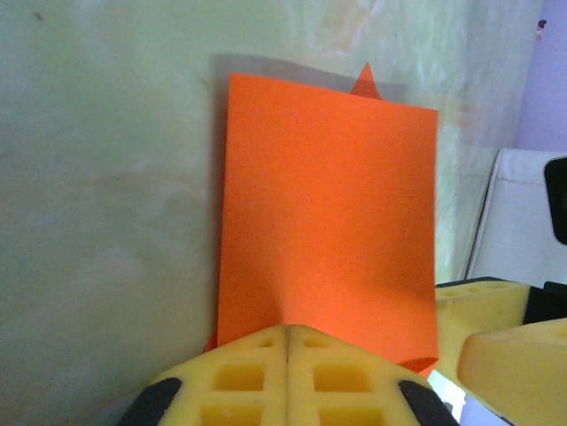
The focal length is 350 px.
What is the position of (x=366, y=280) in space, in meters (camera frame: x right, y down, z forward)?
(0.026, 0.022, 0.111)

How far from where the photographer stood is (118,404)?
0.205 ft

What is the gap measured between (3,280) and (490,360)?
0.381 ft

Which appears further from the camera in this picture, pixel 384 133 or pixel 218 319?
pixel 384 133

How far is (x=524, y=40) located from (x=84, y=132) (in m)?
0.490

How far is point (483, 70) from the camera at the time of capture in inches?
9.86

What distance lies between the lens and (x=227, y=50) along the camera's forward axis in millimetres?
67

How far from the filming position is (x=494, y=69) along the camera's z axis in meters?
0.283

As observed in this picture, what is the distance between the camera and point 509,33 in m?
0.306

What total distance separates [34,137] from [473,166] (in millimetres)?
315

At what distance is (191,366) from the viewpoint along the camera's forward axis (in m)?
0.069

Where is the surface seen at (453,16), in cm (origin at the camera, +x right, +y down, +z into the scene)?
(8.4, -9.8, 17.1)

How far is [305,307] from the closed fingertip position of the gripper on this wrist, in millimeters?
6

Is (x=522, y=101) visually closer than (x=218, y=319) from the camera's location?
No

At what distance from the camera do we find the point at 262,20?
72 mm

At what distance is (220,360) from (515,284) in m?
0.144

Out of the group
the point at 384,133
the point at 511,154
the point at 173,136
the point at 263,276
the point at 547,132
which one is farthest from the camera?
the point at 547,132

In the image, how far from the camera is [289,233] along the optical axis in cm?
8.7

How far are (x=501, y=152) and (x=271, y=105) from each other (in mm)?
400

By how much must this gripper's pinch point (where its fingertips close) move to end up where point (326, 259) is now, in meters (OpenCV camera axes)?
(0.011, -0.017, 0.002)

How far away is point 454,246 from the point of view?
291 mm

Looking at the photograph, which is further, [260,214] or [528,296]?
[528,296]

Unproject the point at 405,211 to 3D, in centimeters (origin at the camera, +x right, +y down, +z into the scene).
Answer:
(4.2, 0.0, 12.0)

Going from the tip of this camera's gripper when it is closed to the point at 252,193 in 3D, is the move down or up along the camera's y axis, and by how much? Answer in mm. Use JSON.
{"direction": "up", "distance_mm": 34}

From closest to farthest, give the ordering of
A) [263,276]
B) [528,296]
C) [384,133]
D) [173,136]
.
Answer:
[173,136], [263,276], [384,133], [528,296]

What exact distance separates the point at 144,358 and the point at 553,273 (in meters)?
0.387

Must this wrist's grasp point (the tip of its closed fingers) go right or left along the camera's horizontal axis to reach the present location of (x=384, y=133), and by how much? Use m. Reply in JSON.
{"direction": "right", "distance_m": 0.030}
